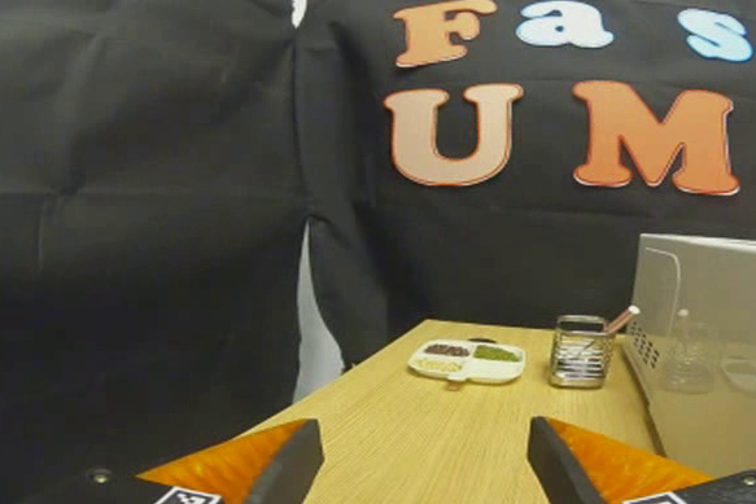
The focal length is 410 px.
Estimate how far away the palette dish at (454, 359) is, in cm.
60.4
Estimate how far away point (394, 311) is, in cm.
107.8
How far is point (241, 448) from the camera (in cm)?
11.6
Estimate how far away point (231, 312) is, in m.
0.822
